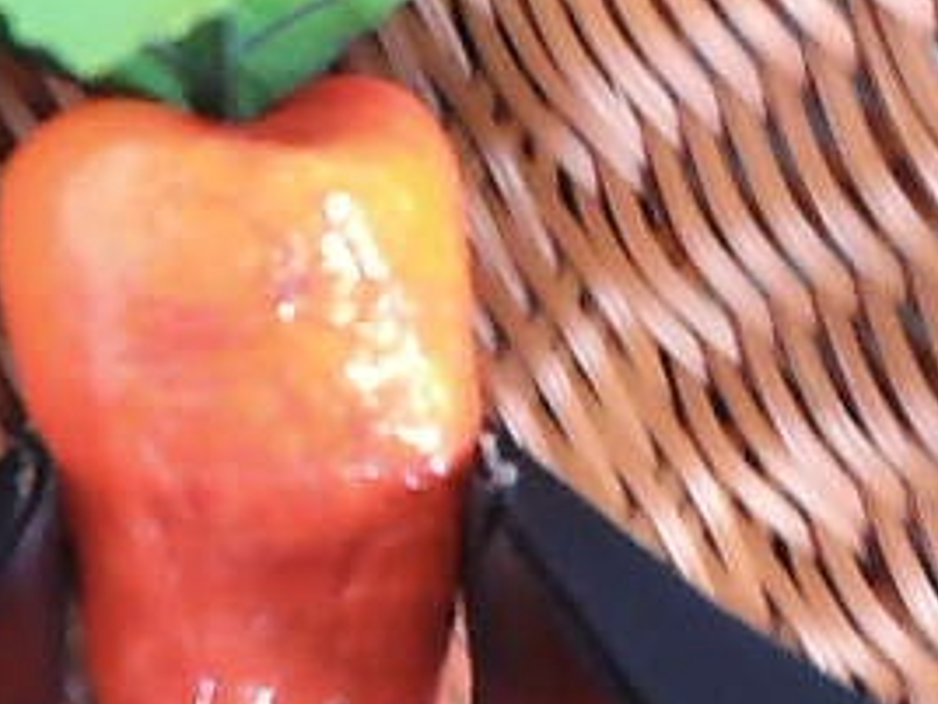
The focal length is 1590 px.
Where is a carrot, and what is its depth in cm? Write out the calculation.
Position in the image: (243, 467)
Edges: (81, 569), (460, 531)
Apparent size = sqrt((460 - 81)**2 + (569 - 531)**2) = 381 px
Real size ~ 2.8 cm
Distance = focal length * real size / apparent size = 1590 * 2.8 / 381 = 11.7 cm
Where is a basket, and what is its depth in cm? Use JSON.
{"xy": [936, 190], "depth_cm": 13.3}
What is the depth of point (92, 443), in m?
0.113
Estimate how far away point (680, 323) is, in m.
0.159
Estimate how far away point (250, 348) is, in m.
0.109
